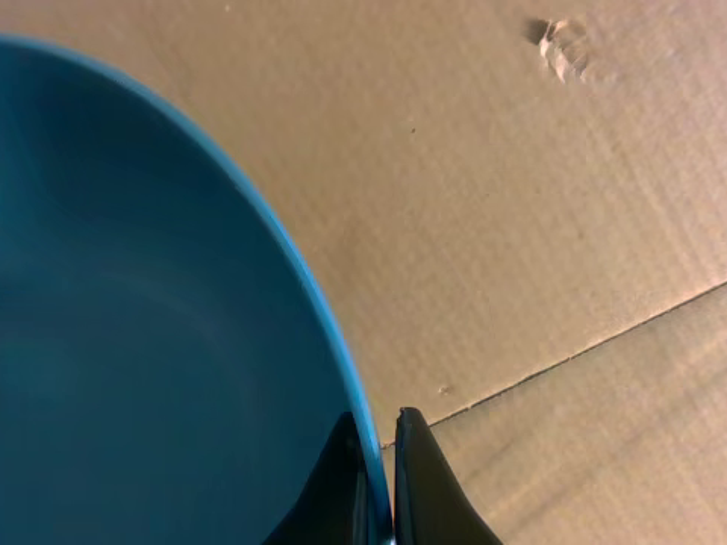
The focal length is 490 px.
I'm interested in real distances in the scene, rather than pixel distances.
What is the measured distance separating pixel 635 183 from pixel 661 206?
13mm

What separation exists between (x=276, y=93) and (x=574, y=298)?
0.14 meters

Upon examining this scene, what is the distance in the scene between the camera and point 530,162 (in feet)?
0.59

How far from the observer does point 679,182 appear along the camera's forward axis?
0.559 ft

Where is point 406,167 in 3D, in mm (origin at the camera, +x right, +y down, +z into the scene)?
(17, -40, 188)

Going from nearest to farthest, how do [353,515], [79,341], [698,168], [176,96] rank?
1. [353,515]
2. [79,341]
3. [698,168]
4. [176,96]

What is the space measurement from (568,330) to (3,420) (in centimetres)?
19.6

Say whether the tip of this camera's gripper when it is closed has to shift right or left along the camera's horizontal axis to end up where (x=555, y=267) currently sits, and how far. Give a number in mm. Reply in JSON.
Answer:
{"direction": "right", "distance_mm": 70}

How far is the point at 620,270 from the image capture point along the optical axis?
0.18 metres

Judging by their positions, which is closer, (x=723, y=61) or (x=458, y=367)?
(x=723, y=61)

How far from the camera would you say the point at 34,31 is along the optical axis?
0.20 meters

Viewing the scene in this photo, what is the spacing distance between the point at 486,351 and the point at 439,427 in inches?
1.66

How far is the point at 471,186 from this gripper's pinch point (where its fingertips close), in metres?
0.12

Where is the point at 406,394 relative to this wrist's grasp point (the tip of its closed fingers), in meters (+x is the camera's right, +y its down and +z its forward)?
(0.015, 0.019, 0.121)

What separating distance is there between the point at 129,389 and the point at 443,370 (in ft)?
0.40

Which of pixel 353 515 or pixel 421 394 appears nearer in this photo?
pixel 353 515

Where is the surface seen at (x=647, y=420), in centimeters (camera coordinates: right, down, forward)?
(11.8, 6.2, 19.8)

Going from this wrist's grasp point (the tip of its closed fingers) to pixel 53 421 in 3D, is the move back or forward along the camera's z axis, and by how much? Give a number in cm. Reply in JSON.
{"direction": "forward", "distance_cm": 5.6}

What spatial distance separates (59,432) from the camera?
151 mm

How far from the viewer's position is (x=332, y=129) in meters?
0.19

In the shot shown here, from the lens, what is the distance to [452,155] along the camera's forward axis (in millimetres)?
184

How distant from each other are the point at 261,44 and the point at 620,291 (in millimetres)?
167

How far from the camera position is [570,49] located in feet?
0.54

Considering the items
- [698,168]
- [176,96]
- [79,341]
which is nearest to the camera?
[79,341]

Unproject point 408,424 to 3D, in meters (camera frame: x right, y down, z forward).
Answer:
(0.008, 0.027, 0.086)

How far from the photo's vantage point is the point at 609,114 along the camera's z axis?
0.554 ft

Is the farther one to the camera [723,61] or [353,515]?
[723,61]
